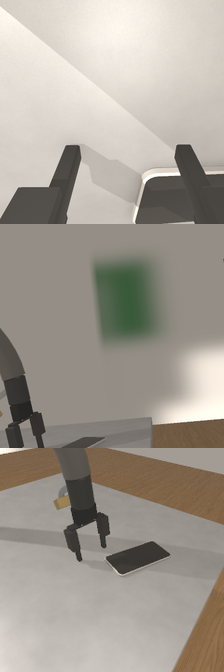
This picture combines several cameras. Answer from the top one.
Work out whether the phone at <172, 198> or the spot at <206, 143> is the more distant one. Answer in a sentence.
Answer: Of the phone at <172, 198> and the spot at <206, 143>, the more remote from the camera is the phone at <172, 198>.
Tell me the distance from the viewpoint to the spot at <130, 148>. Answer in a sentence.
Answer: The spot at <130, 148> appears at a camera distance of 0.135 meters.
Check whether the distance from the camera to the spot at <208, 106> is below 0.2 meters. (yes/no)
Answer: yes
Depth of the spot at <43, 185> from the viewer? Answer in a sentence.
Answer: The spot at <43, 185> appears at a camera distance of 0.148 meters.
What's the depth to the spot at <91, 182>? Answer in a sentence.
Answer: The spot at <91, 182> sits 0.152 meters from the camera.
